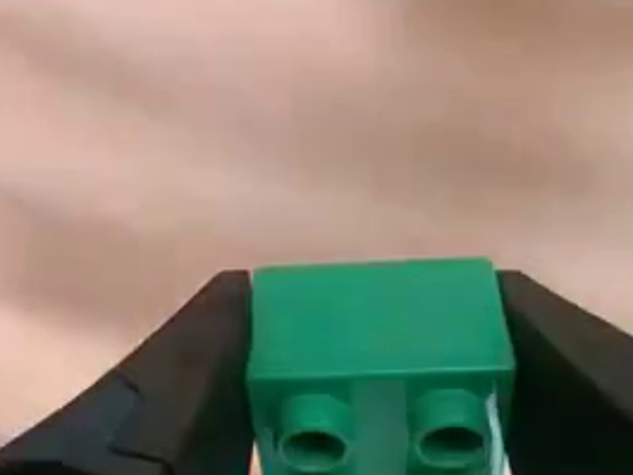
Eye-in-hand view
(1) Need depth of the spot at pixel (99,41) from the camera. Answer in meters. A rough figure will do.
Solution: 0.21 m.
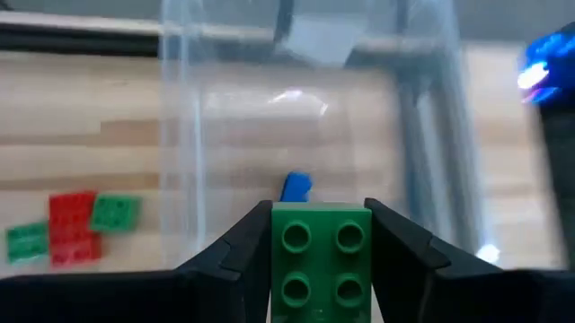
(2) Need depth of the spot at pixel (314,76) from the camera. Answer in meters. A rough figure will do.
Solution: 0.33 m.
